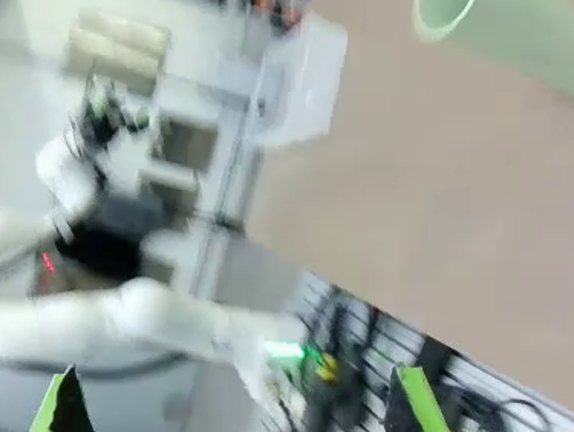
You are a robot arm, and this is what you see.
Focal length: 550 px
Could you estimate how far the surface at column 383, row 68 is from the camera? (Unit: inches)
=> 30.8
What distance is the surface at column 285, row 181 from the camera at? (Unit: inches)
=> 41.6
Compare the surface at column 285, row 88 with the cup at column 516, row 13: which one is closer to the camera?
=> cup at column 516, row 13
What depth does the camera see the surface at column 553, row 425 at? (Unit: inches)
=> 20.0
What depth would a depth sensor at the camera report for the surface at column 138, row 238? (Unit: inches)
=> 154.2
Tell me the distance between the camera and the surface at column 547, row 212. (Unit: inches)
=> 17.1
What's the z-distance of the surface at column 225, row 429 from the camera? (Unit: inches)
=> 129.3
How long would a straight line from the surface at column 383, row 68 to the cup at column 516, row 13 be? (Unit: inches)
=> 17.9
